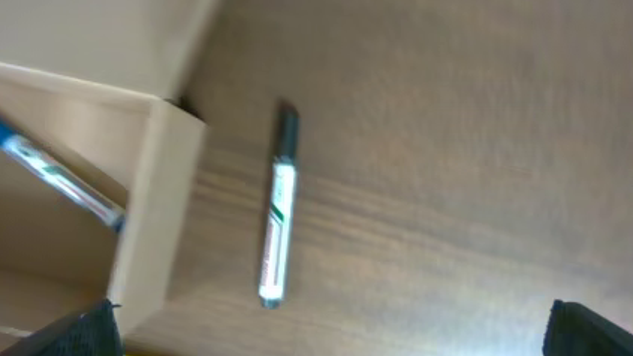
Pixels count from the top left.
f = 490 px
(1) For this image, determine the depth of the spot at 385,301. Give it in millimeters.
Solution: About 356 millimeters.
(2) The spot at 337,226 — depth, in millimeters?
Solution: The spot at 337,226 sits about 355 millimeters away.
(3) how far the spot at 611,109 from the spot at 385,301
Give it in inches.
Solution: Around 8.7 inches.
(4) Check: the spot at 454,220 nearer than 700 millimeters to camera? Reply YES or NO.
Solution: YES.
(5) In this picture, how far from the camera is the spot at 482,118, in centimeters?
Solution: I'd estimate 35.3 centimeters.
